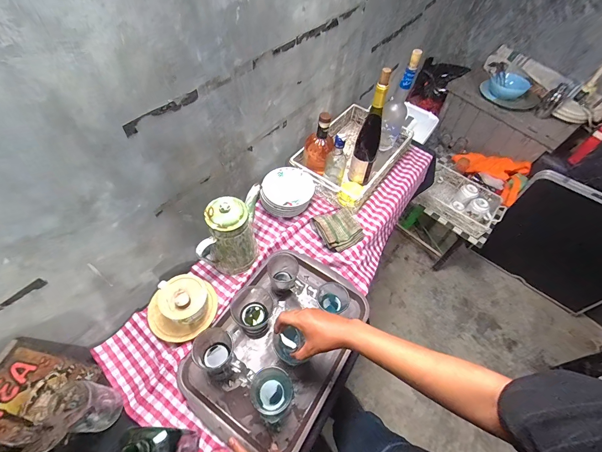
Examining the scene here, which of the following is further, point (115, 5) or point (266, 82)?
point (266, 82)

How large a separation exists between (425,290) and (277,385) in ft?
4.446

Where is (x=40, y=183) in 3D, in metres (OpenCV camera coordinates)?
(-0.359, -0.059, 0.396)

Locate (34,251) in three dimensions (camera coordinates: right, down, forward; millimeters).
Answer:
(-406, 39, 438)

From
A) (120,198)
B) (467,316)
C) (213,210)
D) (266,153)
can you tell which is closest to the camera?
(120,198)

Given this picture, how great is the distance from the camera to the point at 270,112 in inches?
29.03

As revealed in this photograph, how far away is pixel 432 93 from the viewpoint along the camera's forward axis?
1691 millimetres

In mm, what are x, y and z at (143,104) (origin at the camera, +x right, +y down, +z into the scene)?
(-249, -191, 454)

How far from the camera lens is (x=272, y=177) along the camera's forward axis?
862 mm

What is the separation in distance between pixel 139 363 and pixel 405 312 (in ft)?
4.260

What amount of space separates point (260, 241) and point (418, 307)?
112.7 centimetres

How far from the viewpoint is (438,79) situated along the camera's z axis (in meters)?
1.628

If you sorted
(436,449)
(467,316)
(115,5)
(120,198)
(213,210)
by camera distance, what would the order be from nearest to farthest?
(115,5)
(120,198)
(213,210)
(436,449)
(467,316)

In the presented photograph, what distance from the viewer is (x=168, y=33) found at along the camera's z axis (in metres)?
0.427

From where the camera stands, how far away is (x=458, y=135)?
5.280 ft

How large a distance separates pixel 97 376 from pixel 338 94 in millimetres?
1028

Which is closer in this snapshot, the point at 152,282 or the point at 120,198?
the point at 120,198

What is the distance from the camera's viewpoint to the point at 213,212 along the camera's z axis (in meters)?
0.646

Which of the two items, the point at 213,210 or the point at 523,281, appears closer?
the point at 213,210

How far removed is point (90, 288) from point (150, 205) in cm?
19.9

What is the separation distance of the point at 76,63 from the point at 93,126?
8.3 cm

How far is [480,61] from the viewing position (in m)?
1.613

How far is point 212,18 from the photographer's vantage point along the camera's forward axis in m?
0.474
